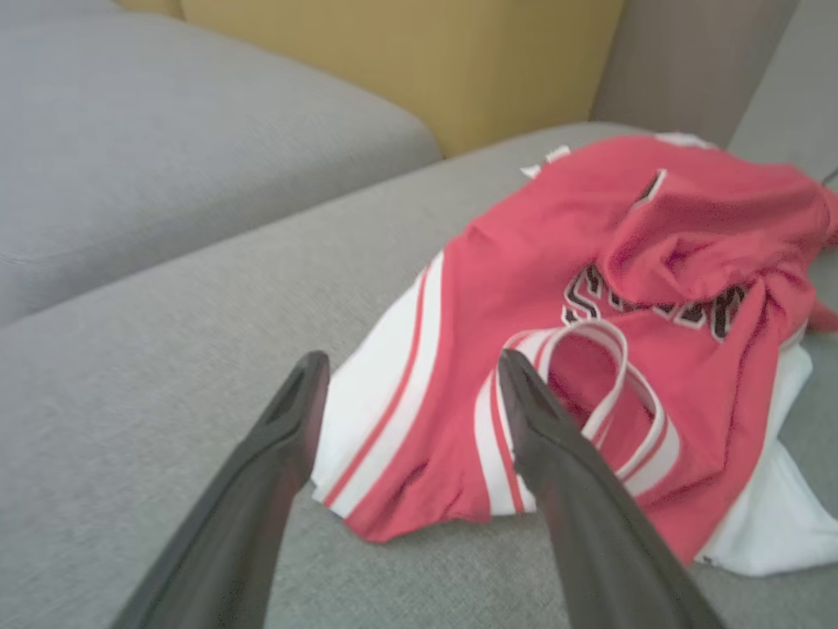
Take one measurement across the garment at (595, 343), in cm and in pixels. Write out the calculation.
True size: about 21.4 cm
Edge pixels: (376, 324), (812, 363)
Apparent size = sqrt((812 - 376)^2 + (363 - 324)^2) = 438 px
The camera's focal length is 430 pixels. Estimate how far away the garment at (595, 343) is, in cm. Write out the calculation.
Depth = focal length * true size / apparent size = 430 * 21.4 / 438 = 21.0 cm
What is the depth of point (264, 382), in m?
0.21
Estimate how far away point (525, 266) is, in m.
0.23
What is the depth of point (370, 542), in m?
0.16
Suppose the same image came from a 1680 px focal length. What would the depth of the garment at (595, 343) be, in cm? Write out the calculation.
Depth = focal length * true size / apparent size = 1680 * 21.4 / 438 = 82.1 cm
